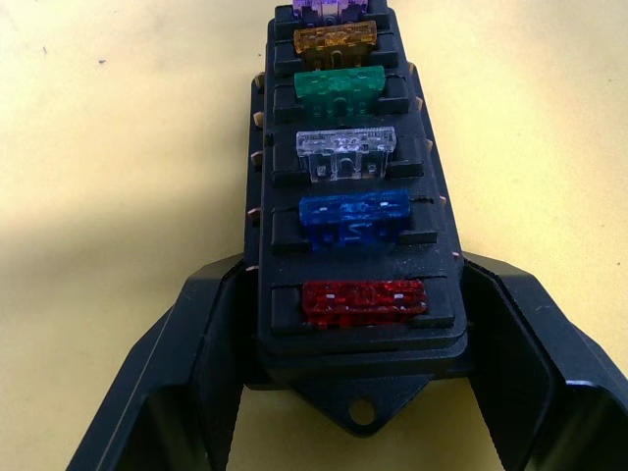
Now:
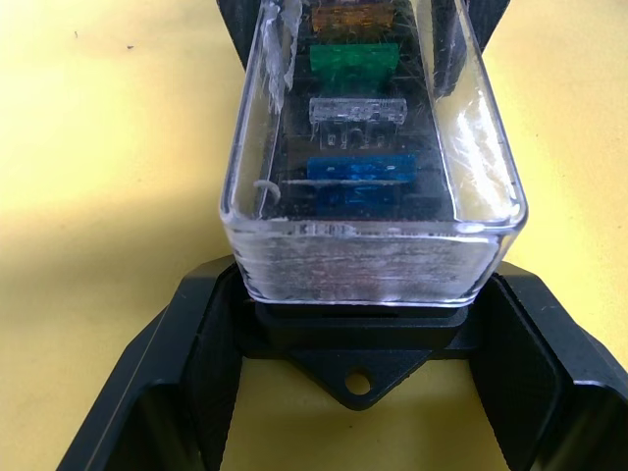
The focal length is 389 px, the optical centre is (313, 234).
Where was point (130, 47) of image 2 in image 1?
[101, 61]
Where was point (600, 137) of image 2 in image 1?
[581, 132]
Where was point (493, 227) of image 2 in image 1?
moved
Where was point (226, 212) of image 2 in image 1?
moved
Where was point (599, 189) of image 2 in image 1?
[581, 187]
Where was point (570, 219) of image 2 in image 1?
[555, 219]
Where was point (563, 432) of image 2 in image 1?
on the gripper
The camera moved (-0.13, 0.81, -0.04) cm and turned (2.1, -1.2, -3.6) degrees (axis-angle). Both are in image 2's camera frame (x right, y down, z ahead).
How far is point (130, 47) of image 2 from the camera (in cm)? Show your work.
Same point in image 1: (101, 61)
Lens distortion: small
Corrected for the turn = (101, 61) rotated by (-2.1, 1.2, 3.6) degrees = (125, 67)
Parallax in y = 67 - 47 = 20 px
Pixels from centre = 67 - 234 = -167 px
Depth = (focal length * move down - pixels from centre * move ahead) / parallax = (389 * 0.81 - (-167) * (-0.04)) / 20 = (315.09 - 6.68) / 20 = 308.41 / 20 = 15.4 cm
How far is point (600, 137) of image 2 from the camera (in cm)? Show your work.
Same point in image 1: (581, 132)
Lens distortion: small
Corrected for the turn = (581, 132) rotated by (-2.1, 1.2, 3.6) degrees = (596, 163)
Parallax in y = 163 - 137 = 26 px
Pixels from centre = 163 - 234 = -71 px
Depth = (focal length * move down - pixels from centre * move ahead) / parallax = (389 * 0.81 - (-71) * (-0.04)) / 26 = (315.09 - 2.84) / 26 = 312.25 / 26 = 12.0 cm
